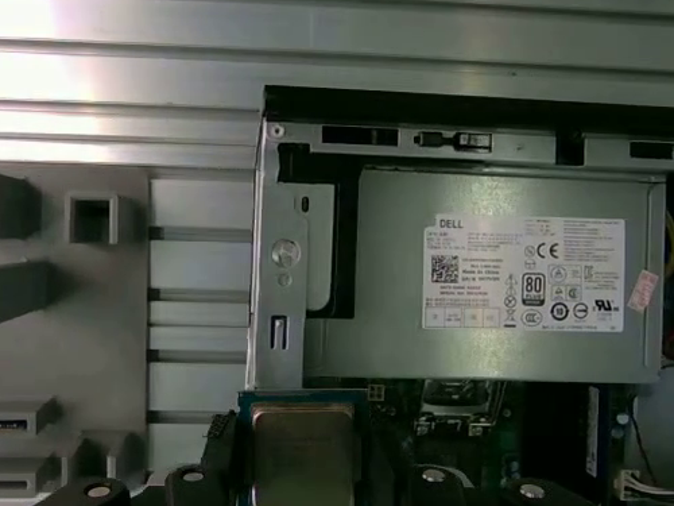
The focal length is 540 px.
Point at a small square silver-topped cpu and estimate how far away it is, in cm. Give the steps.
Pixel: (303, 459)
Edges: (252, 458), (356, 458)
Size in the image = 356 - 252 = 104 px
Real size ≈ 2.9 cm
Depth = focal length * real size / size in the image = 540 * 2.9 / 104 = 15.1 cm
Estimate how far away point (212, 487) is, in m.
0.103
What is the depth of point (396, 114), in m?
0.184
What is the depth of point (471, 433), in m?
0.337
